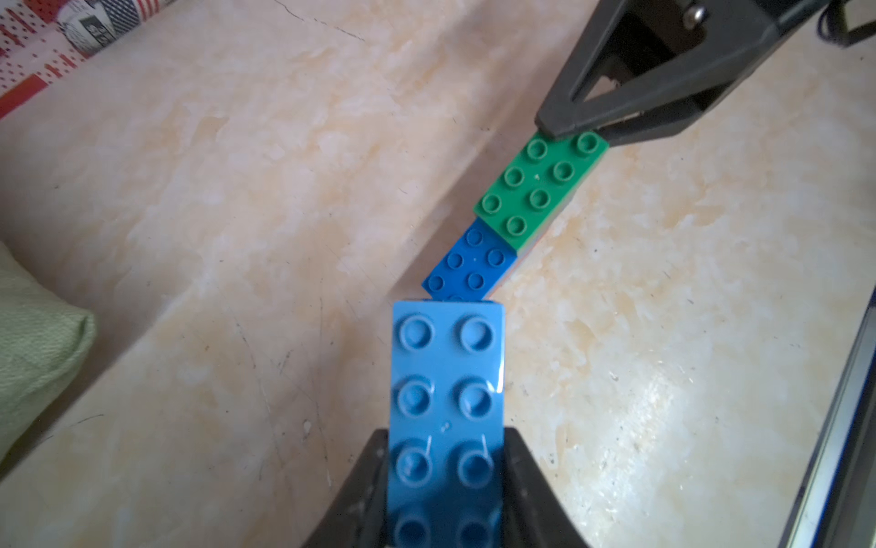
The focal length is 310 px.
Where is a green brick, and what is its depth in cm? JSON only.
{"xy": [530, 192], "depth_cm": 15.0}
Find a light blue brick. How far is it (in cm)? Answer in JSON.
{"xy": [448, 337], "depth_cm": 7.9}
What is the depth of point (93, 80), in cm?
32.9
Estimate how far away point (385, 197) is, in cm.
25.7
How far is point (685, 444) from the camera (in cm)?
18.6
